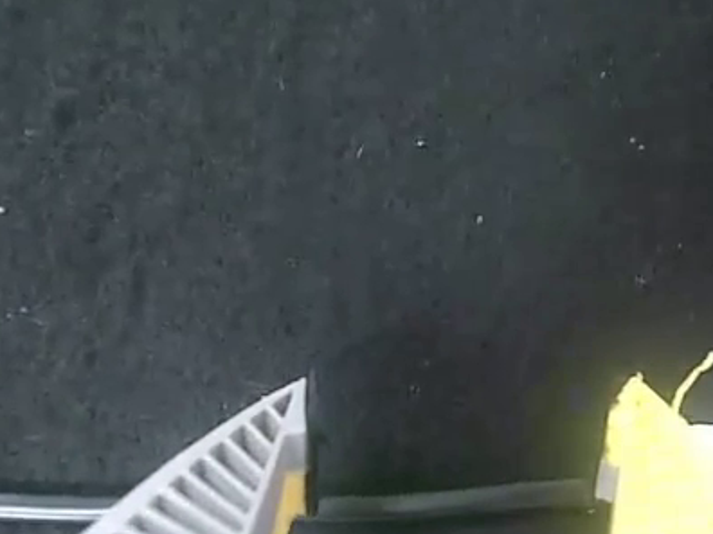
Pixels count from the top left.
<question>Depth of the surface at x=252, y=489 from the viewer? (in millimetres) Leave out the unit.</question>
<answer>103</answer>
<question>Camera distance of the surface at x=695, y=71? (in millimetres) Leave out the unit.</question>
<answer>155</answer>
<question>How distant is the surface at x=436, y=497 from the surface at x=252, y=489? (in millimetres) Leave out the unit.</question>
<answer>52</answer>
